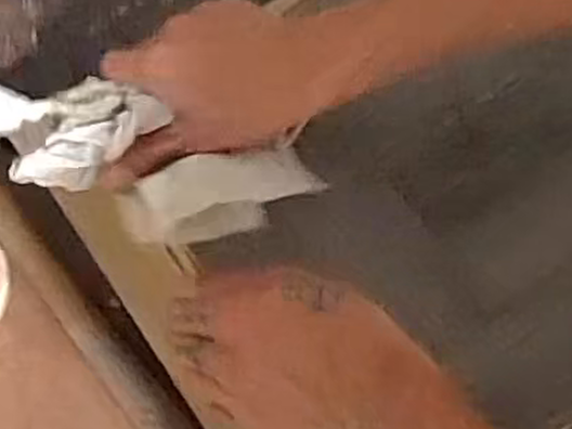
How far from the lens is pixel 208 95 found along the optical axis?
1.390 feet

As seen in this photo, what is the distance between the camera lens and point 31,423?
19.74 inches

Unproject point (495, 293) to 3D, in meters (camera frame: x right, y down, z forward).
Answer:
(0.113, 0.042, 0.476)

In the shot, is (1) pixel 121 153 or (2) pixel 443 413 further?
(1) pixel 121 153

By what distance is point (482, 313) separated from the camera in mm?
471

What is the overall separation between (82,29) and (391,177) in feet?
0.814

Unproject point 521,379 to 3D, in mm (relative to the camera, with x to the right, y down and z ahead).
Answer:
(122, 87, 464)

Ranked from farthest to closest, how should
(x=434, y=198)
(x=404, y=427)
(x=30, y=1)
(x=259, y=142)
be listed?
(x=30, y=1), (x=434, y=198), (x=259, y=142), (x=404, y=427)

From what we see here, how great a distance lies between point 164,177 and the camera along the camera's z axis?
16.91 inches

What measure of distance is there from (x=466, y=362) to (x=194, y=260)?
0.154 m

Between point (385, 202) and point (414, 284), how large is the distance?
49 mm

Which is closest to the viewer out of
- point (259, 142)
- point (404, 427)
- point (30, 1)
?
point (404, 427)

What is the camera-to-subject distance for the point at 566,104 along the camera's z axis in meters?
0.498

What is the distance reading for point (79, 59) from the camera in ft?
1.869

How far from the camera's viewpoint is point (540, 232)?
49.0cm

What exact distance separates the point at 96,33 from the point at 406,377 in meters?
0.330

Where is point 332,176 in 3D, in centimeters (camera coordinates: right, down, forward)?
(2.5, -2.2, 48.0)

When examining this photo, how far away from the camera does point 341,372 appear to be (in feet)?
1.306

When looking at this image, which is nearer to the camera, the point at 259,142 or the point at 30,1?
the point at 259,142

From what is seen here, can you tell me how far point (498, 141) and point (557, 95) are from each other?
0.141ft

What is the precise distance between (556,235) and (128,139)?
0.247m

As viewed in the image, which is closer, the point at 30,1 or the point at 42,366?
the point at 42,366

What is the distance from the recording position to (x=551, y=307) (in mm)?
481
